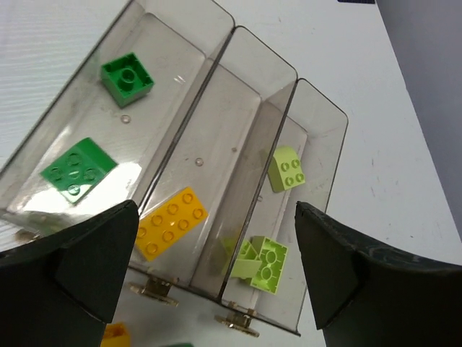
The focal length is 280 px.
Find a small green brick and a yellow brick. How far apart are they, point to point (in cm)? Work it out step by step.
Small green brick: pixel (286, 175), depth: about 30.5 cm
Yellow brick: pixel (170, 220), depth: about 23.5 cm
Difference in the image plane: about 11.7 cm
Depth difference = 30.5 - 23.5 = 7.0 cm
Straight-line distance = sqrt(difference in the image plane^2 + depth difference^2) = sqrt(11.7^2 + 7.0^2) = 13.6 cm
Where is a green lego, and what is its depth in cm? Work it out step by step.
Pixel: (74, 173)
Opposite edges: (58, 189), (99, 147)
Size in the image = sqrt((99 - 58)^2 + (189 - 147)^2) = 59 px
True size: about 4.4 cm
Depth = focal length * true size / size in the image = 280 * 4.4 / 59 = 20.9 cm
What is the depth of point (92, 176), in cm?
21.1
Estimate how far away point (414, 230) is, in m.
0.433
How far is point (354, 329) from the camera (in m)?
0.081
